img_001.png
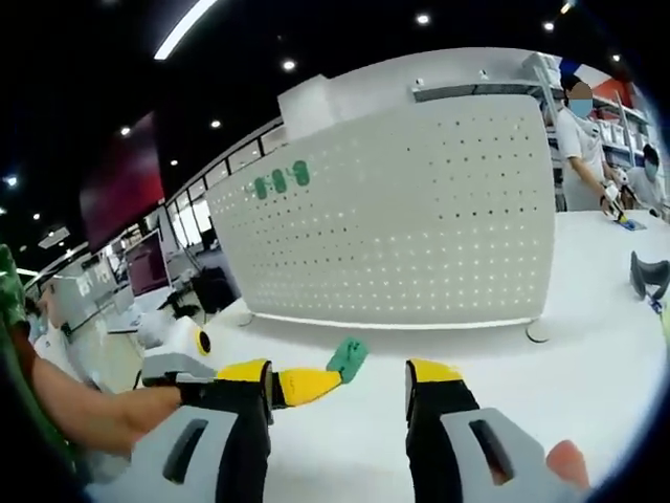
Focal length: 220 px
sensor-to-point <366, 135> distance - 284 millimetres
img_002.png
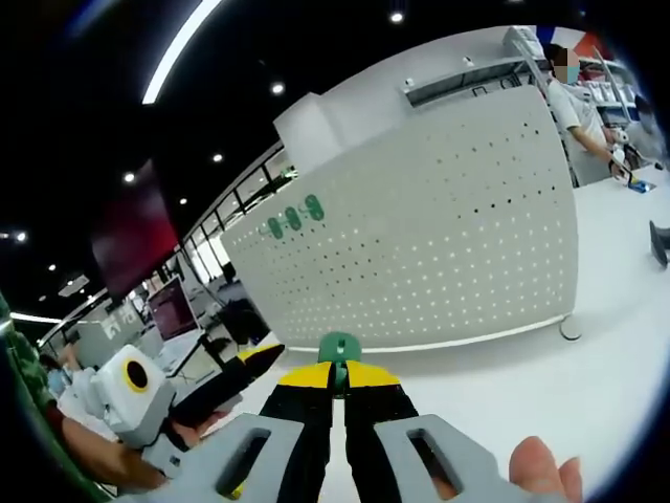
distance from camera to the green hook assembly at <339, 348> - 121 millimetres
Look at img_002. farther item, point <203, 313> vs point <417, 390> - point <203, 313>
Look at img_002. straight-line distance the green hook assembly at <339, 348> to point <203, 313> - 5017 millimetres
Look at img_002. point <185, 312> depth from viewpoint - 704 millimetres
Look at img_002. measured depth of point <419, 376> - 323 millimetres
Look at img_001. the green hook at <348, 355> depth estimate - 169 millimetres
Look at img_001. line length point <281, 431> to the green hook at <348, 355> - 199 millimetres
